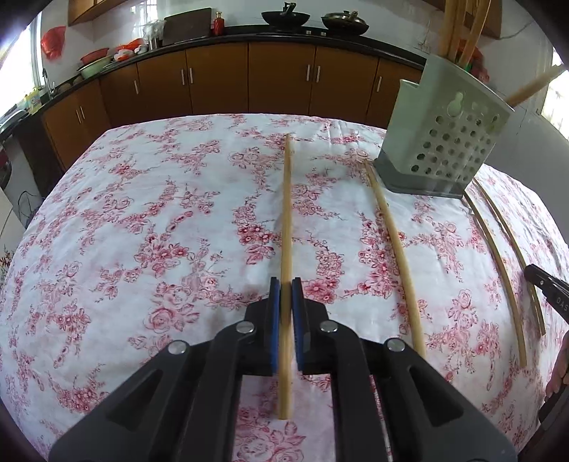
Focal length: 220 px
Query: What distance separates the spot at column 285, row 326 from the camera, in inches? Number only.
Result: 4.5
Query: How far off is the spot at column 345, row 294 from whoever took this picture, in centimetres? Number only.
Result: 13.3
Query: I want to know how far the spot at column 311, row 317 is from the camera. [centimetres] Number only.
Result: 8.8
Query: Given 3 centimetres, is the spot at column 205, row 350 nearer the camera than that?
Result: No
